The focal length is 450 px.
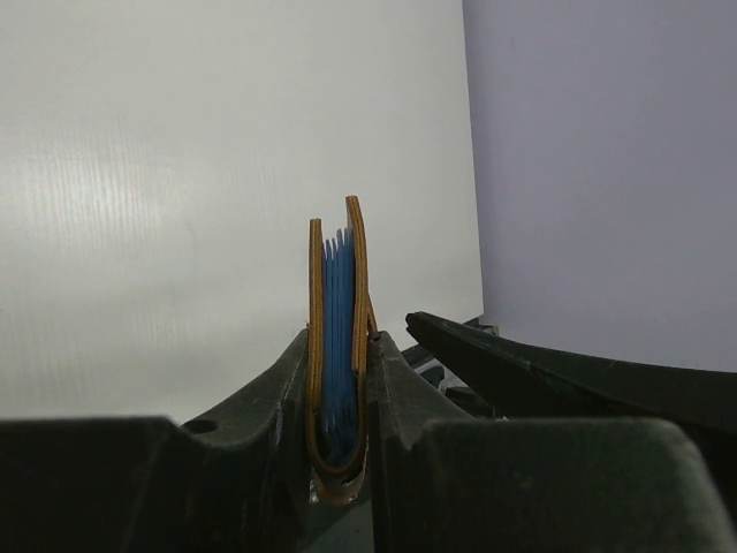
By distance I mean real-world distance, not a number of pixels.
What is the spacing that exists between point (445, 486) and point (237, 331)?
402mm

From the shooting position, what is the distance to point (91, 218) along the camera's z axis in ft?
1.03

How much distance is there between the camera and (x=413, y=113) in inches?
25.14

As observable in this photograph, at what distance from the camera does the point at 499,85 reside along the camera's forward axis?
30.32 inches

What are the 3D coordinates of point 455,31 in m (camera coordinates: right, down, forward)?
(0.139, -0.414, 0.739)

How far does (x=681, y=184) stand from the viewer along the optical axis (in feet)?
2.07

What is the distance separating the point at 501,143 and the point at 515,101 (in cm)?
7.0

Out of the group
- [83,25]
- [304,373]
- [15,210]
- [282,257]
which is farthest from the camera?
[282,257]

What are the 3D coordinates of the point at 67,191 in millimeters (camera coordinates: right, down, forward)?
(-207, -61, 303)

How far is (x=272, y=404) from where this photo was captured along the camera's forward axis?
84mm

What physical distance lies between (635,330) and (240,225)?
610mm

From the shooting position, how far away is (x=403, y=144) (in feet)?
2.03

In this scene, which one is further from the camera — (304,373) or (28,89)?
(28,89)

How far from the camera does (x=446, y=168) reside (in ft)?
2.33

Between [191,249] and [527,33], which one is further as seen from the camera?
[527,33]

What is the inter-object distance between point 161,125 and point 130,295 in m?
0.14

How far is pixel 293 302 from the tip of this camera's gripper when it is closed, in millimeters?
322

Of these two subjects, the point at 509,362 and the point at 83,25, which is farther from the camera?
the point at 83,25

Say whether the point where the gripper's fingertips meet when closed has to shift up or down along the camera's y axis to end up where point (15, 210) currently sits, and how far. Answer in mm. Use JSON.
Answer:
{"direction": "up", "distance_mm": 64}

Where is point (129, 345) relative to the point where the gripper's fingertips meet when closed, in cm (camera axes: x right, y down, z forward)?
(-17.5, 2.8, 18.6)

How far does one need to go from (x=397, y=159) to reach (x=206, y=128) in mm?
286

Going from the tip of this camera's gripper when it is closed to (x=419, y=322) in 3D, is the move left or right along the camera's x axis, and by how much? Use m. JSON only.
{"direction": "right", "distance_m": 0.024}

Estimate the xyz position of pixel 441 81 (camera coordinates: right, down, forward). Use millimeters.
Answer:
(110, -314, 701)

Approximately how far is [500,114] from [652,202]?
28.3 cm

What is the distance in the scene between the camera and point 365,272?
12.4 cm

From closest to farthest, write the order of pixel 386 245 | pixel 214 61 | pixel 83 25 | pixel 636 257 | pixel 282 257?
pixel 83 25, pixel 214 61, pixel 282 257, pixel 386 245, pixel 636 257

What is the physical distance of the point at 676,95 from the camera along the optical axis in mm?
620
